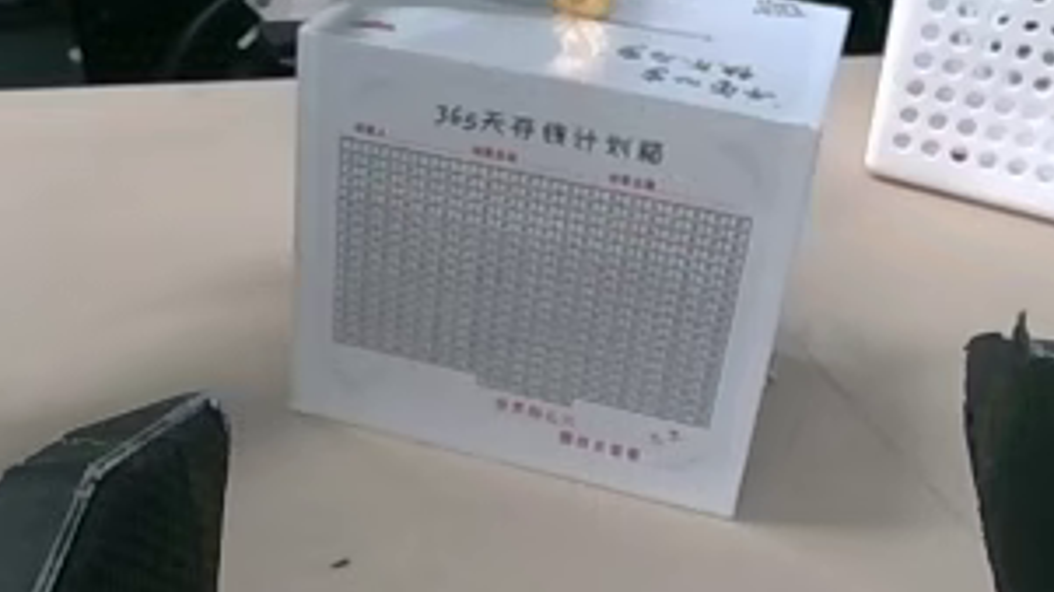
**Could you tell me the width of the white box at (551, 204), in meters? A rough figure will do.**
About 0.16 meters.

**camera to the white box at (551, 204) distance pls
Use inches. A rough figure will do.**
About 17 inches.

